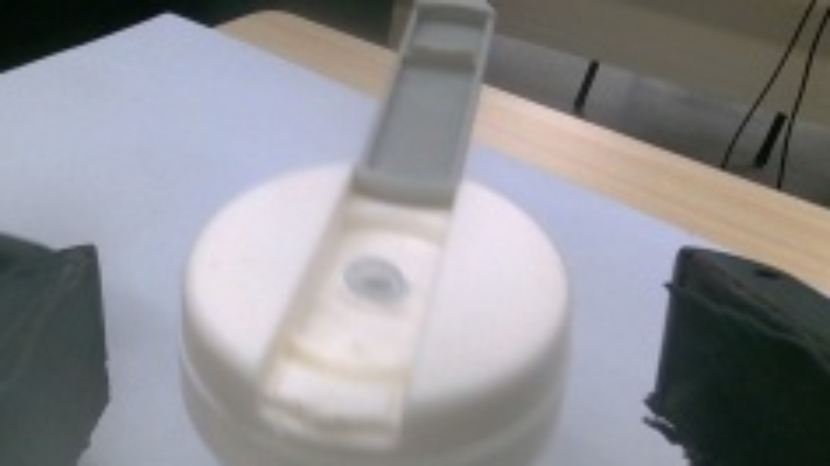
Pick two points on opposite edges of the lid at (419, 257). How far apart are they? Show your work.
Real size ≈ 7.6 cm
Edges: (190, 257), (558, 257)
Size in pixels = 558 - 190 = 368 px
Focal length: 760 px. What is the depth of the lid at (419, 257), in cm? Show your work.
Depth = focal length × real size / size in pixels = 760 × 7.6 / 368 = 15.7 cm
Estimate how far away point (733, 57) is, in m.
1.30
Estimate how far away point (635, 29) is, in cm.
139.0
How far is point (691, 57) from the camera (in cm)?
135.1
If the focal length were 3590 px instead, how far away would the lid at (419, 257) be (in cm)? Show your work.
Depth = focal length × real size / size in pixels = 3590 × 7.6 / 368 = 74.1 cm
